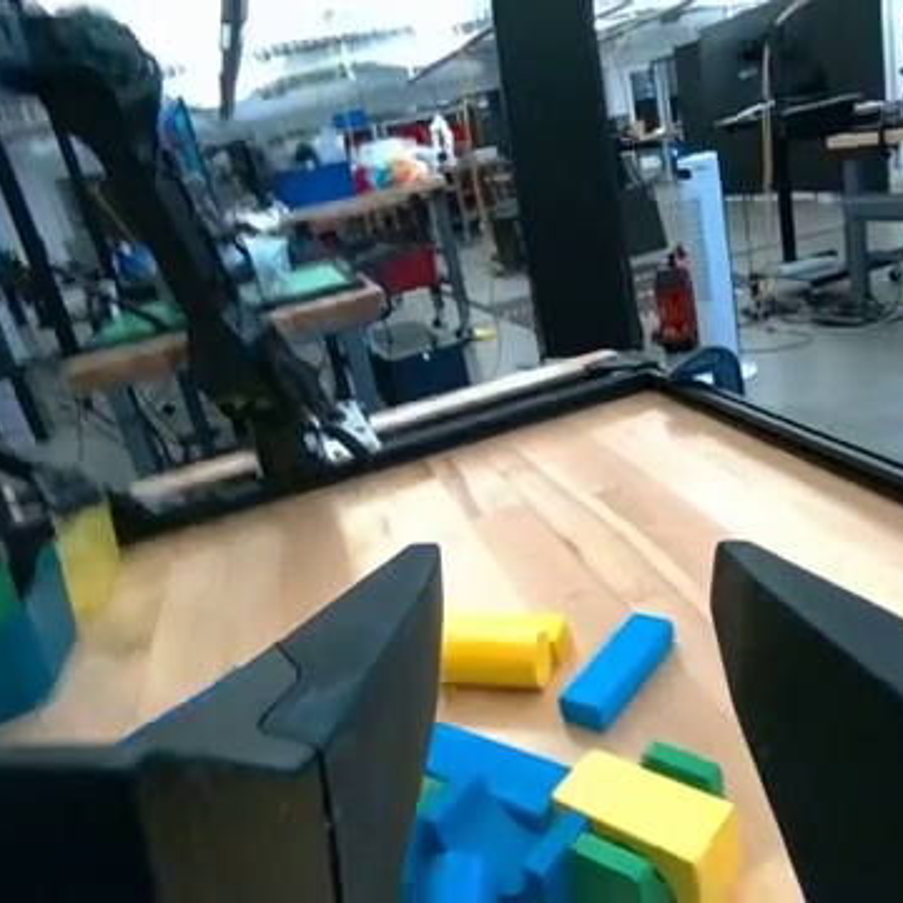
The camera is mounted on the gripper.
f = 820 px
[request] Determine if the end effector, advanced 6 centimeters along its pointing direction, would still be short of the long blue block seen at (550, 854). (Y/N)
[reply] Y
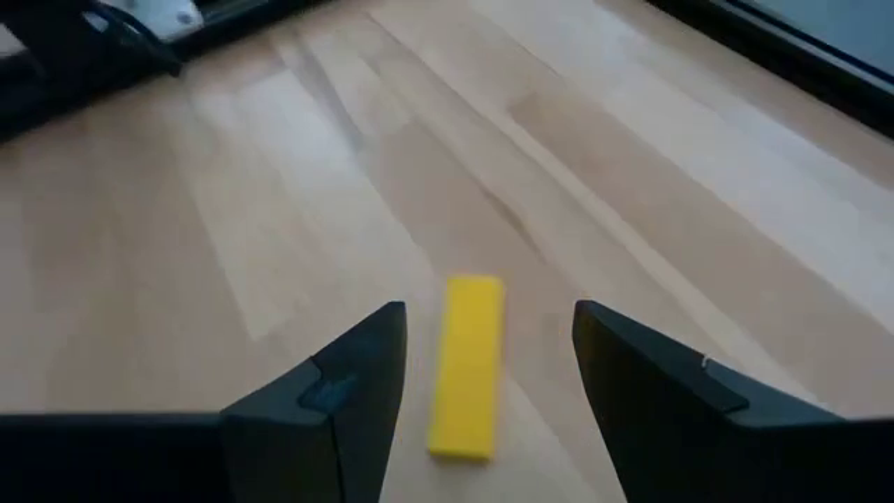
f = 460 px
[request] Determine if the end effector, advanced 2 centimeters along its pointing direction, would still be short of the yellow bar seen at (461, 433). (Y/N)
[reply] Y
